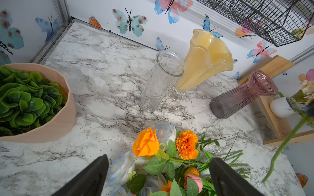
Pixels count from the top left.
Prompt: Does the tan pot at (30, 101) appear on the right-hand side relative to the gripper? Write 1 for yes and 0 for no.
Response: 0

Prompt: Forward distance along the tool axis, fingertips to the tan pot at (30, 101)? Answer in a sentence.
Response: The axial distance from the jaws to the tan pot at (30, 101) is 10.9 cm.

